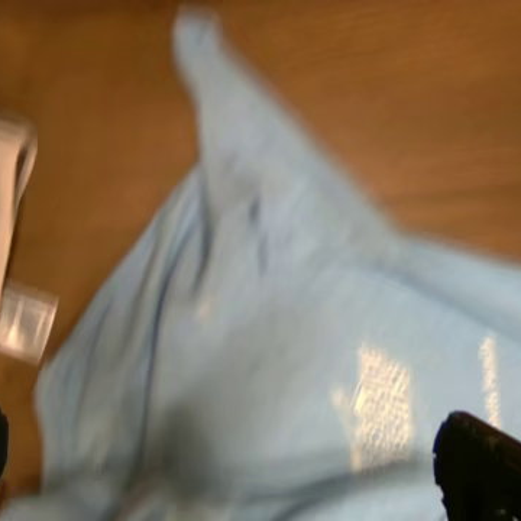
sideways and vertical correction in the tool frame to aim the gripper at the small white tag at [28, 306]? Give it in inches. Move the gripper 5.2 in to the left and 3.7 in down.
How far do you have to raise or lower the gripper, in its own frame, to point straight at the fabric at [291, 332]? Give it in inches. The TCP, moving up or down in the gripper frame to center on the fabric at [291, 332], needs to go 4.4 in down.
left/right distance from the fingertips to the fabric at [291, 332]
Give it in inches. Looks like 1.8 in to the right.
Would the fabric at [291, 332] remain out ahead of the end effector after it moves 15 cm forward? yes
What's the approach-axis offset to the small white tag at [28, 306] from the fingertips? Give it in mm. 201 mm more.
